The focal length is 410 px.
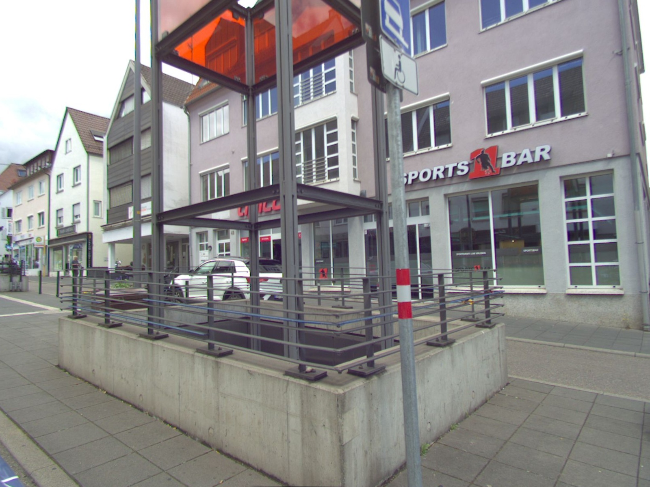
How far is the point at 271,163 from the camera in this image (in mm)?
20079

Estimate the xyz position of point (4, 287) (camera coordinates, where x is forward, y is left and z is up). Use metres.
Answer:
(15.82, 13.17, -1.74)

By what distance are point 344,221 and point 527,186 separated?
24.1 feet

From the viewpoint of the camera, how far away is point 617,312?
32.0ft

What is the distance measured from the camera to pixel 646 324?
31.0ft

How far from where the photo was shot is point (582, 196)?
1040cm

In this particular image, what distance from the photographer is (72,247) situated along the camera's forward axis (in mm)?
30212

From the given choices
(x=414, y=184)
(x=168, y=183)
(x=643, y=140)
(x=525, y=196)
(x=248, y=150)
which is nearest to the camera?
(x=248, y=150)

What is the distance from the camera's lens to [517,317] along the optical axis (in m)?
10.5

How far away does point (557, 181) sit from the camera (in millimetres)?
10598

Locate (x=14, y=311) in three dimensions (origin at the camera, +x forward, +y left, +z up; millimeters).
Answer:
(10028, 8071, -1710)

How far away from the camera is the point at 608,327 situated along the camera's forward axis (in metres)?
9.73

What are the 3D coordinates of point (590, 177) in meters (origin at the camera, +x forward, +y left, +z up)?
(10.32, -6.43, 1.57)

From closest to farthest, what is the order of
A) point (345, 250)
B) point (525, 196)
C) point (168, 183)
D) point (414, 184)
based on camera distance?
1. point (414, 184)
2. point (525, 196)
3. point (345, 250)
4. point (168, 183)

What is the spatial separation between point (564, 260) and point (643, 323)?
1.99 meters

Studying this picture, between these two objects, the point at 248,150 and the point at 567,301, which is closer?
the point at 248,150

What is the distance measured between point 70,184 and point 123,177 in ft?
29.8

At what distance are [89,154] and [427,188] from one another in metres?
27.1

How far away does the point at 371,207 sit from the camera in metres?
5.01

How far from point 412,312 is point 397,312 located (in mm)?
431

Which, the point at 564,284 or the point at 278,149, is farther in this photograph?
the point at 564,284

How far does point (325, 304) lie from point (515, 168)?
261 inches

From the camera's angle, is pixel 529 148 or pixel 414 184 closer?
pixel 529 148
